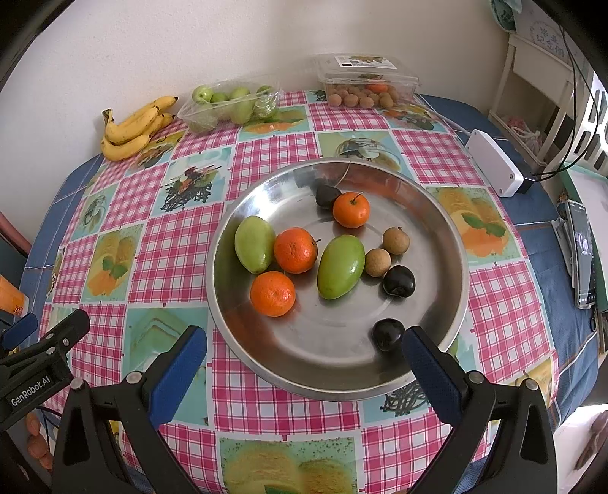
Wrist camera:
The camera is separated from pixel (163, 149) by thirty-five centimetres.
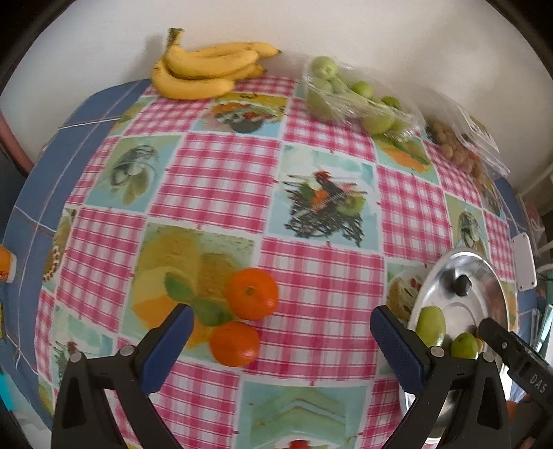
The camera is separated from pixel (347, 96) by twenty-one centimetres.
